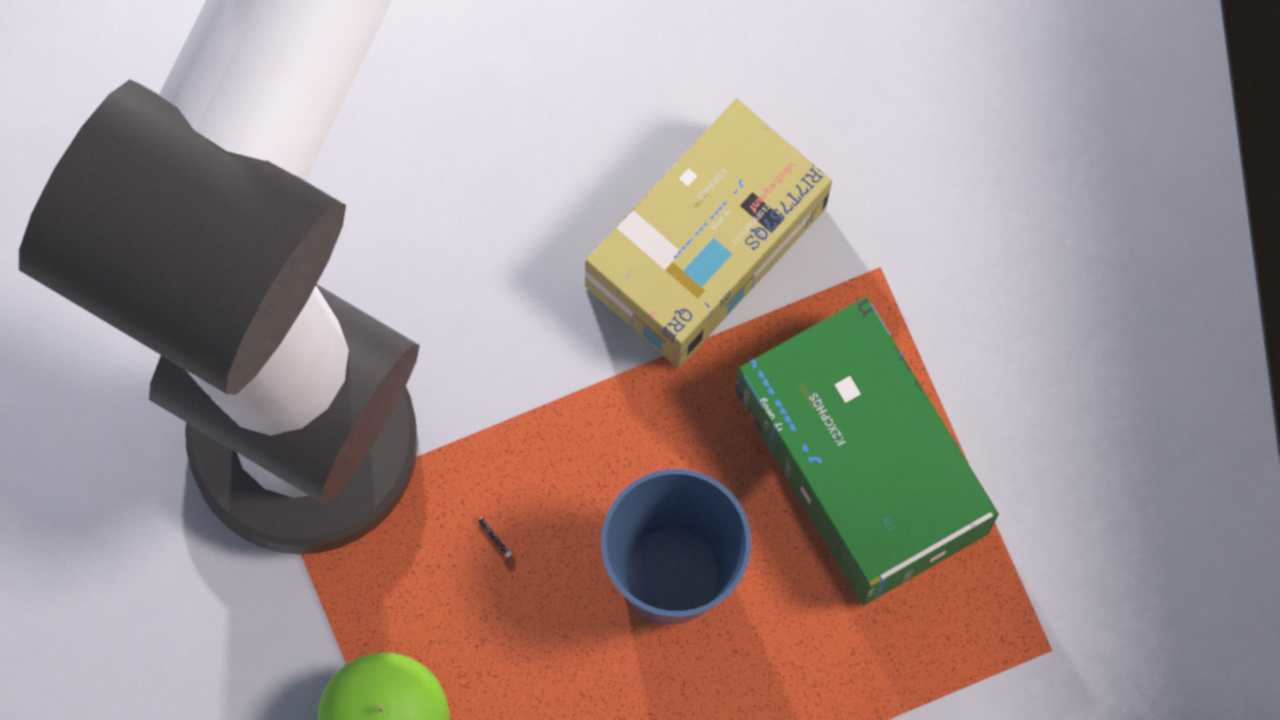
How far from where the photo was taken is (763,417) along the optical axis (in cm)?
267.9

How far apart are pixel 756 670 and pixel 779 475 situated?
120 millimetres

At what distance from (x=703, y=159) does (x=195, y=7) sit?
0.34 m

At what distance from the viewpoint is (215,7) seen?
6.950 ft

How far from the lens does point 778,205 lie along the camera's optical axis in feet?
8.82

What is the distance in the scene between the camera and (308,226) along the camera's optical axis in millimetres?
2056

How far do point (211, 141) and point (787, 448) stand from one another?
0.66 m

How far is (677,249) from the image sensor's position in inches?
105.57

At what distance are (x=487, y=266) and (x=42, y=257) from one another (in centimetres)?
70.0

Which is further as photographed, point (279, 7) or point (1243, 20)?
point (1243, 20)

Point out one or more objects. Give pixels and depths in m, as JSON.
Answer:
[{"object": "bolt", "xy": [496, 539], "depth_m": 2.703}, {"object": "cup", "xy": [675, 544], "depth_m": 2.705}]

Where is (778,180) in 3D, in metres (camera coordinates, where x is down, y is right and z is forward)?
(-0.107, 0.083, 2.692)

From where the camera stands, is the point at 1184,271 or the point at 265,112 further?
the point at 1184,271

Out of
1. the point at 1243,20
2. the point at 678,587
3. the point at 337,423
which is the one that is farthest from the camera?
the point at 1243,20

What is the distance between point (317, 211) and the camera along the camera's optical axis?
206.5 centimetres

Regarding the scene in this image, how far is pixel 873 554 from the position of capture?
2.64 metres

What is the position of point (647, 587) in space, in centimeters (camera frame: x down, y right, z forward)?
(13.6, 0.4, 269.9)

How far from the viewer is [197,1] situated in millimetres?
2782
